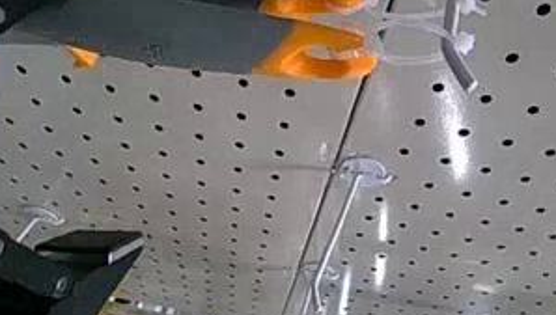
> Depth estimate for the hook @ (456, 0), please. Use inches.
4.7 inches from the camera.
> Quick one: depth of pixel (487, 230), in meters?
Close to 0.317 meters.
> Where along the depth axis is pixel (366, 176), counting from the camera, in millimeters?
It's about 288 millimeters away.
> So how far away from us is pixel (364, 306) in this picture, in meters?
Pixel (364, 306) sits about 0.485 meters away.
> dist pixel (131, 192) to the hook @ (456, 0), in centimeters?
approx 32.1 centimeters
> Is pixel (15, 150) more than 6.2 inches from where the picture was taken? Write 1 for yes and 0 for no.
1
